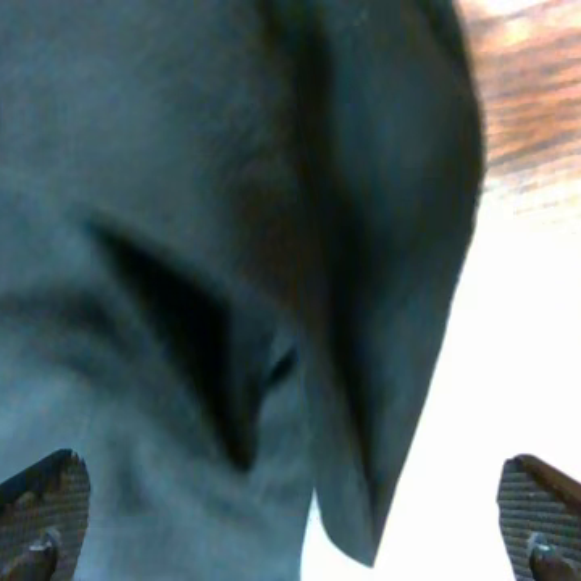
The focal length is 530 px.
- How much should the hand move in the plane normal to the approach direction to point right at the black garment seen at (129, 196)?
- Left: 4.5 centimetres / up: 3.4 centimetres
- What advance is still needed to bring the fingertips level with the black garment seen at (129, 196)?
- Roughly 7.1 centimetres
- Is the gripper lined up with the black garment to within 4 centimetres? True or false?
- False
